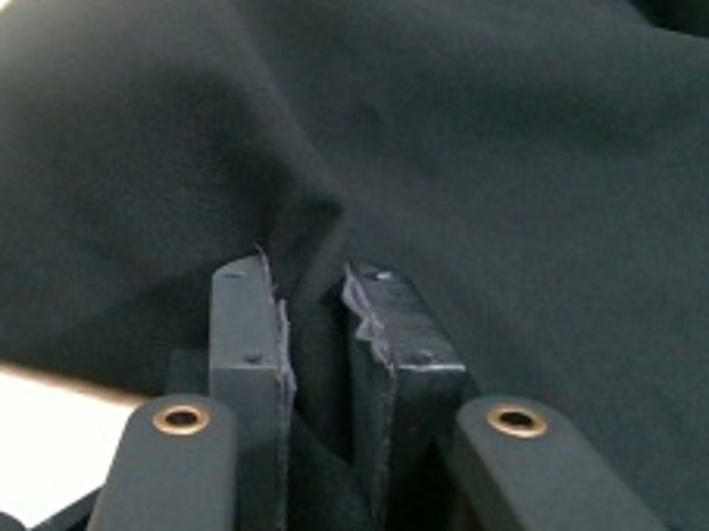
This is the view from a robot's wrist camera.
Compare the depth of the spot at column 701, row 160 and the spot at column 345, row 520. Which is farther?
the spot at column 701, row 160
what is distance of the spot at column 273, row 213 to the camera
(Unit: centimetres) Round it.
12 cm
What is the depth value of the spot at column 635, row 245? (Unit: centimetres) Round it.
18 cm
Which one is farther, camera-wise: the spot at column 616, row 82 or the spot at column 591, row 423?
the spot at column 616, row 82
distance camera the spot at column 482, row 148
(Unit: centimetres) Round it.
17 cm
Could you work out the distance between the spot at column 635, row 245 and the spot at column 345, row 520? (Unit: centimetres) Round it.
12 cm
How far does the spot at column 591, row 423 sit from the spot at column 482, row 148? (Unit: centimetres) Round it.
7 cm
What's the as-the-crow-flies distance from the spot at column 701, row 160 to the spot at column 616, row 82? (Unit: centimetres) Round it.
3 cm
